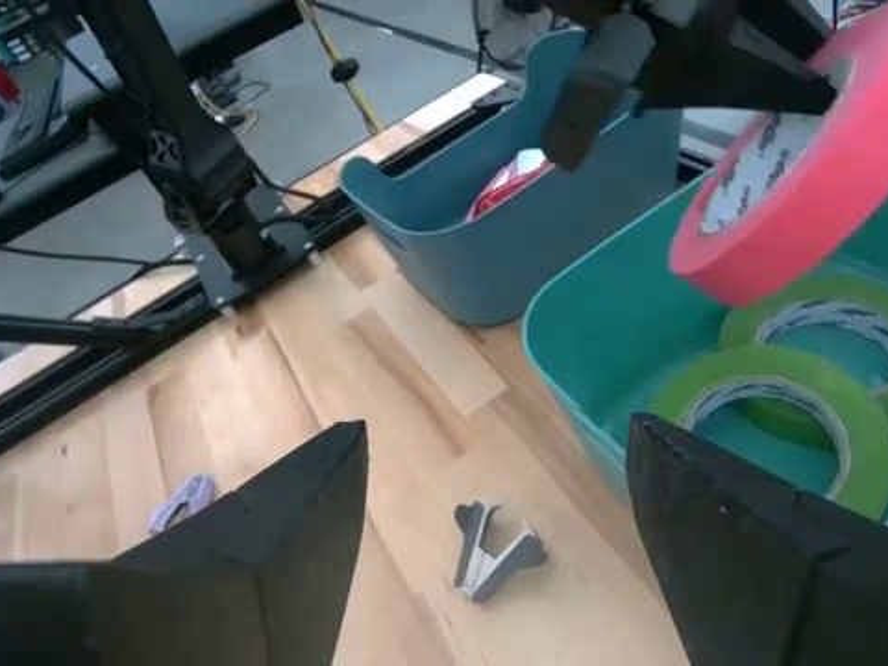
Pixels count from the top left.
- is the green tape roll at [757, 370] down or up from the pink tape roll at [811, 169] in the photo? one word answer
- down
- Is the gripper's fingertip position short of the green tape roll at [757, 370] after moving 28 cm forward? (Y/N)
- N
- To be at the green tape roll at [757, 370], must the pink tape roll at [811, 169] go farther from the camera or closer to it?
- farther
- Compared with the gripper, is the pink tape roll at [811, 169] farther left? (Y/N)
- N
